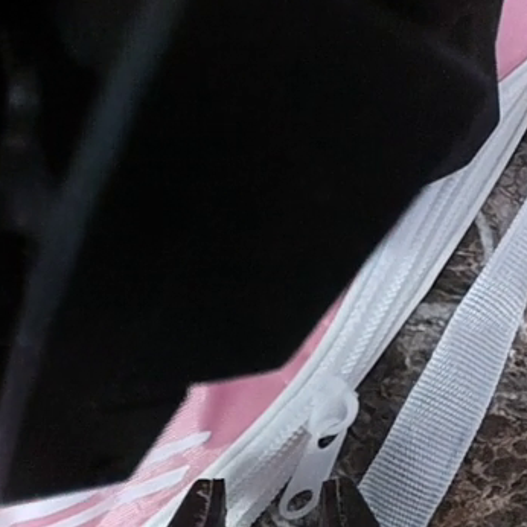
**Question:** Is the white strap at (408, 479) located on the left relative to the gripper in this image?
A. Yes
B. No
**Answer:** B

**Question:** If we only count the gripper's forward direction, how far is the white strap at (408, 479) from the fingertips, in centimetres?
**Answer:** 1.0 cm

